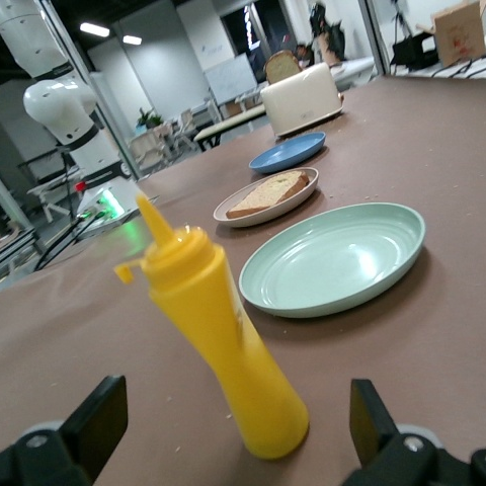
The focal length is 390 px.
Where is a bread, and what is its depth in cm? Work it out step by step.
Position in the image: (281, 186)
Edges: (226, 214), (306, 174)
Apparent size = √((306 − 226)² + (214 − 174)²) = 89 px
Real size ≈ 15.9 cm
Distance from the camera = focal length × real size / apparent size = 390 × 15.9 / 89 = 69.7 cm
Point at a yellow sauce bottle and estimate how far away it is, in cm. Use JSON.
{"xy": [185, 267], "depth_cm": 18.9}
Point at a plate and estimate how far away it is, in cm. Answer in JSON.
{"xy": [340, 257], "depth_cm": 42.6}
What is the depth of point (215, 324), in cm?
20.0
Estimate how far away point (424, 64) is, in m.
1.452
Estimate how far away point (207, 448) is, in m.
0.272
